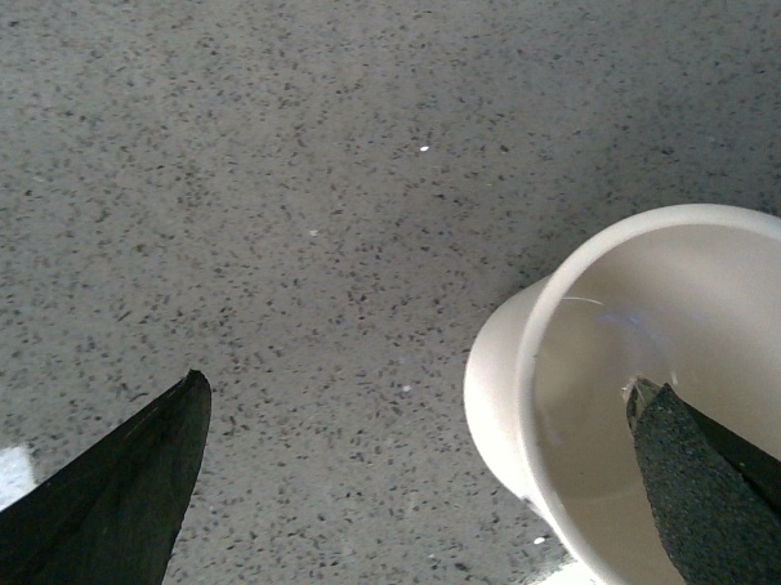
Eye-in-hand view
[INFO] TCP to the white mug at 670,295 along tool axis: 7 cm
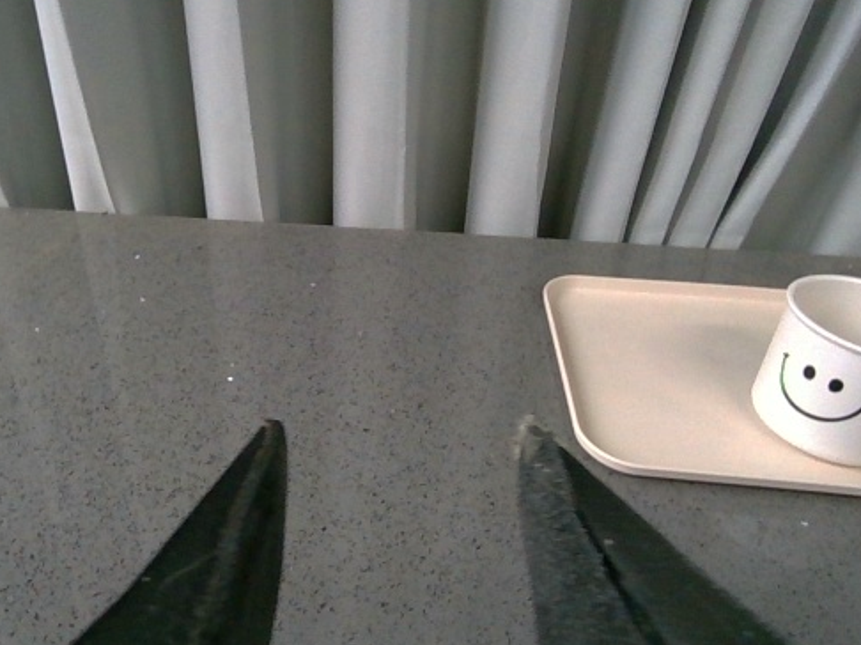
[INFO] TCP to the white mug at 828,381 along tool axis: 24 cm
